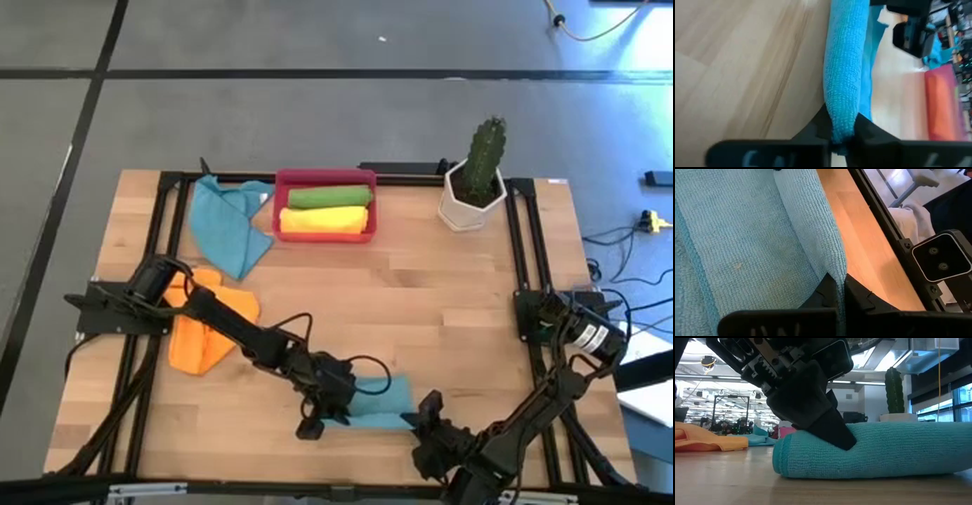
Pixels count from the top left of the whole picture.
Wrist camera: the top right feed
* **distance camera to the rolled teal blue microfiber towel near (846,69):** 0.089 m
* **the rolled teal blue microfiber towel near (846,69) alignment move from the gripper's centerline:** 0.003 m to the right / 0.032 m up
